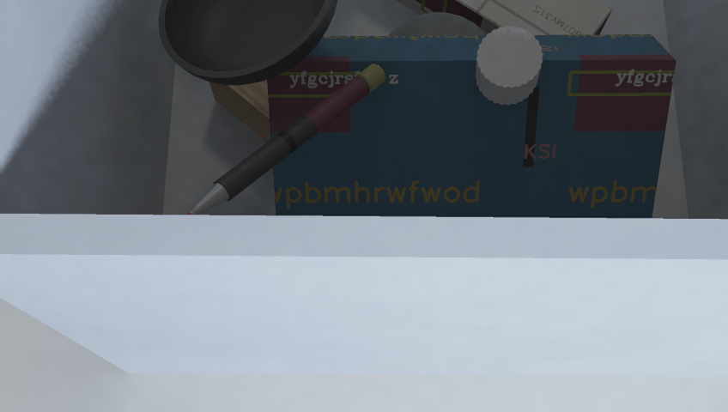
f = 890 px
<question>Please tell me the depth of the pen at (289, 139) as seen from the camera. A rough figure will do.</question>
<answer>Roughly 35 cm.</answer>
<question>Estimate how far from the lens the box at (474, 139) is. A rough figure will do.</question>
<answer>About 40 cm.</answer>
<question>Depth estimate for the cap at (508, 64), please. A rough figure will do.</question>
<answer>It's 35 cm away.</answer>
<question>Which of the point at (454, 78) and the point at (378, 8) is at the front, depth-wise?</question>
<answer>Pretty sure it's the point at (454, 78).</answer>
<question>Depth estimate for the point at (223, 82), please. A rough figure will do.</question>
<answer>I'd estimate 36 cm.</answer>
